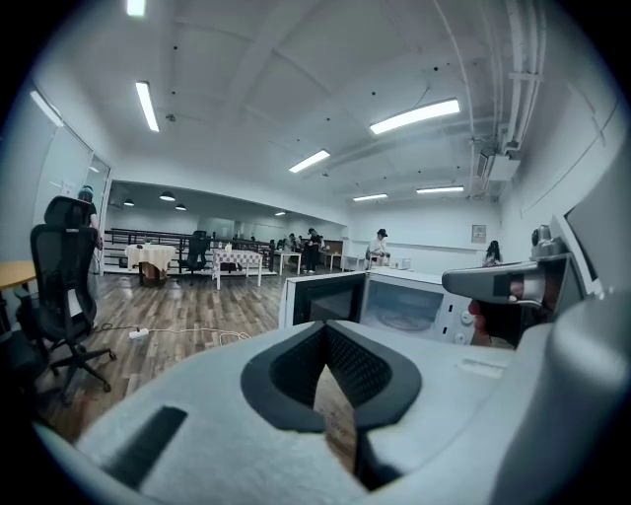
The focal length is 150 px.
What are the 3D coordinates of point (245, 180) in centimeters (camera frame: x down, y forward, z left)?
(-192.0, 370.0, 210.6)

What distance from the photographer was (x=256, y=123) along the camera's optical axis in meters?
2.563

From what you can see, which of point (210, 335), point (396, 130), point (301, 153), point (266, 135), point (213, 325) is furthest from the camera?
point (301, 153)

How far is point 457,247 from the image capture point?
12.158 ft

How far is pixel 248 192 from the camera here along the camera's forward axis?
384.0cm

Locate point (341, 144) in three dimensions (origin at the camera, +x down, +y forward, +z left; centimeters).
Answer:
(-252.4, 313.2, -50.9)

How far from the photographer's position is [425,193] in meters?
4.176

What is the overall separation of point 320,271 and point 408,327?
517.7 centimetres

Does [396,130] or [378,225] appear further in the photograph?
[378,225]

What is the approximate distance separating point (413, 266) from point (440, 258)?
95.1cm

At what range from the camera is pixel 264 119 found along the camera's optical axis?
247.2 cm

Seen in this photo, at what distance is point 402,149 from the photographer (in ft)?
9.240

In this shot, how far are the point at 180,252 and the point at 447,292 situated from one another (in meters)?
4.318

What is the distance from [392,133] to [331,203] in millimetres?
3629

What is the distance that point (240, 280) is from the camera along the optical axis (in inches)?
133.77

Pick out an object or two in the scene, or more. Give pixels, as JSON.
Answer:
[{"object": "control panel", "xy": [459, 325]}]

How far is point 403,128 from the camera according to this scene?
2.143 metres

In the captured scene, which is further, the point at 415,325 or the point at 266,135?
the point at 266,135
